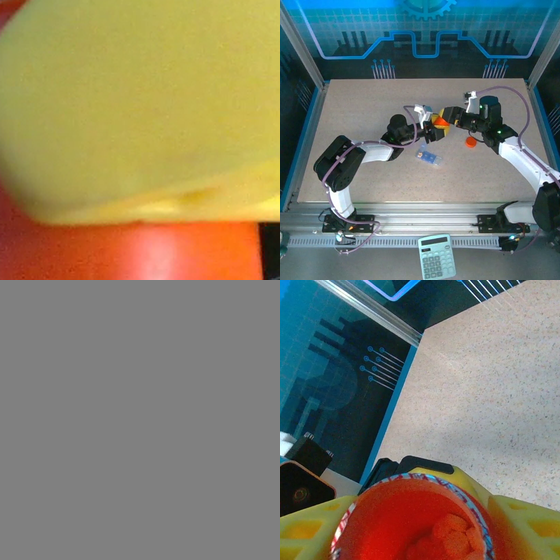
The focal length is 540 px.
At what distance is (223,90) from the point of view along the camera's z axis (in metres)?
0.040

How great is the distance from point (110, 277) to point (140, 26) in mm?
22

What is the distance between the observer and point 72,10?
42 millimetres

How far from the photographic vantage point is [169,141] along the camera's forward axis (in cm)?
4.0

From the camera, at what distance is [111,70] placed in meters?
0.041

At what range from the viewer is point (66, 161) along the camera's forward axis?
0.041m

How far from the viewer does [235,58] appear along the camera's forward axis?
1.57 inches

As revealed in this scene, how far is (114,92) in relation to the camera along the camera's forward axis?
0.134 feet

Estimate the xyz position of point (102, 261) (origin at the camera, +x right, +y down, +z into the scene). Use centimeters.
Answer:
(-0.3, 1.1, 4.8)

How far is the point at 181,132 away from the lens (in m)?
0.040

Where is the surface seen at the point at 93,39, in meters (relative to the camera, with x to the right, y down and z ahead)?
(-0.004, -0.008, 0.041)

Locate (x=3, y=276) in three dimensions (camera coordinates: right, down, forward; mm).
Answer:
(-13, 13, 47)

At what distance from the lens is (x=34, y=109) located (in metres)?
0.041
